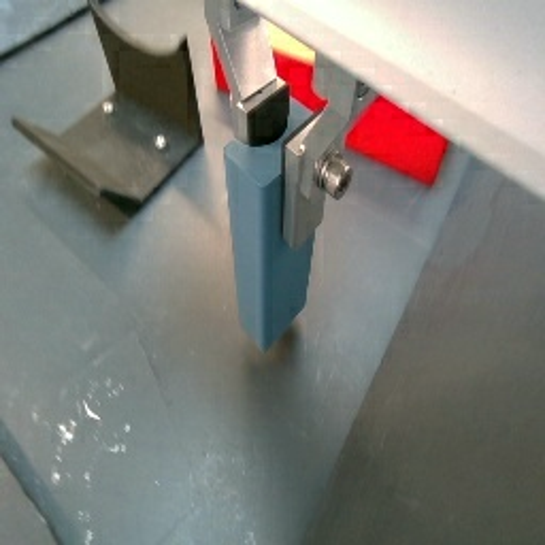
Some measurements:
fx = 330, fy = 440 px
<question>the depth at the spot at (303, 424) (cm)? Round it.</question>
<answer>approximately 19 centimetres</answer>
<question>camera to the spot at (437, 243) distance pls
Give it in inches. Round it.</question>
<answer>approximately 9 inches</answer>
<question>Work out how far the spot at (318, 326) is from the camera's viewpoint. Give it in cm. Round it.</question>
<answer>approximately 22 centimetres</answer>
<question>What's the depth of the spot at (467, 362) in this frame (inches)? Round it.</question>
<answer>approximately 6 inches</answer>
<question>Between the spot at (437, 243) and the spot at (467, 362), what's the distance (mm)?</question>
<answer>approximately 95 millimetres</answer>
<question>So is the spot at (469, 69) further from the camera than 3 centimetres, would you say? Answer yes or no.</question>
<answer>yes</answer>
